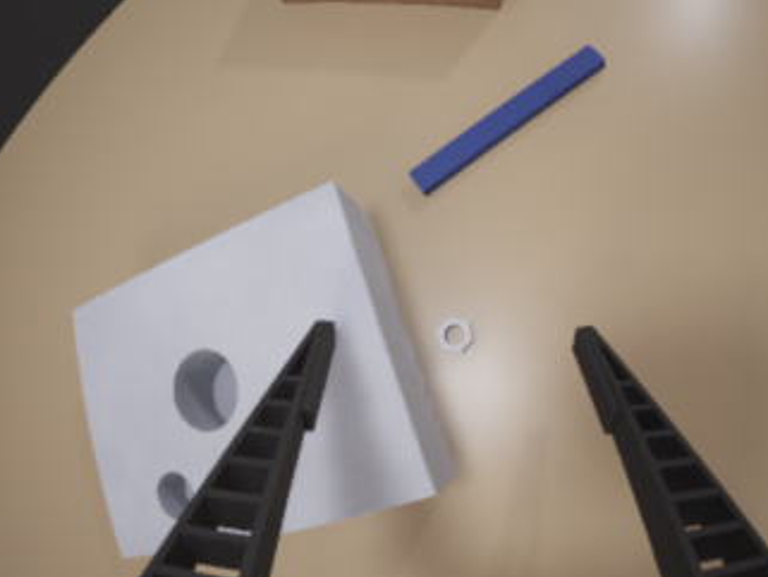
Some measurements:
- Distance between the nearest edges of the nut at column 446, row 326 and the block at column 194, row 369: 9 millimetres
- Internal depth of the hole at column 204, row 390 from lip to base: 22 millimetres
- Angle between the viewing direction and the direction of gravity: 21 deg
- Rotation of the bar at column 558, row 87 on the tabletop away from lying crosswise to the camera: 33 deg
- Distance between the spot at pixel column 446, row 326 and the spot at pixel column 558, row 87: 88 millimetres
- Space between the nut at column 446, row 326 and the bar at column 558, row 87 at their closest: 42 millimetres
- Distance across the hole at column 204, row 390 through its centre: 24 millimetres
